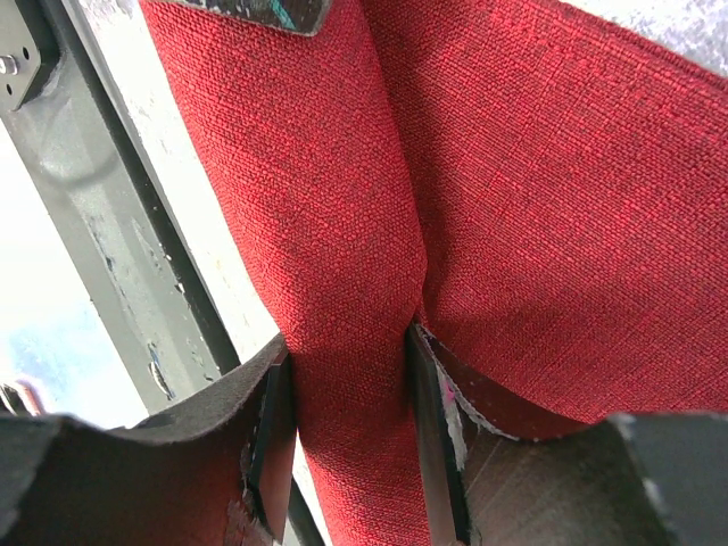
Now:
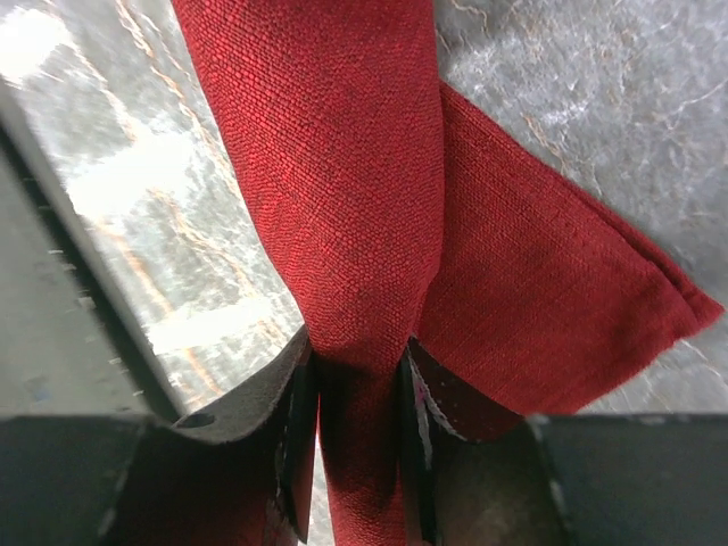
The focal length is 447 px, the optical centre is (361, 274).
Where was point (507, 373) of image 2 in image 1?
hidden
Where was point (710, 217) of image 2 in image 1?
out of view
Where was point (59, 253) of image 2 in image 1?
[162, 246]
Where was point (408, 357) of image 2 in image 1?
on the gripper
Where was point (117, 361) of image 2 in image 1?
[204, 338]
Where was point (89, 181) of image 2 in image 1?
[181, 189]
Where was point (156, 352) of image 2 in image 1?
[230, 336]
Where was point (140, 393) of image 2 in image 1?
[220, 368]
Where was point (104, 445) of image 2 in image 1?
on the gripper
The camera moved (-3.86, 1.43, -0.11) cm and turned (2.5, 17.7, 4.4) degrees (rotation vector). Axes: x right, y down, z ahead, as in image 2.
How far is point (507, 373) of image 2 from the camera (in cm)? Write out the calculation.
Same point in image 1: hidden, so can't triangulate
Depth by eye ≈ 14.4 cm
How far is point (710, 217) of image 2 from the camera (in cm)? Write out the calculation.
Same point in image 1: out of view, so can't triangulate
Depth by eye ≈ 11.6 cm
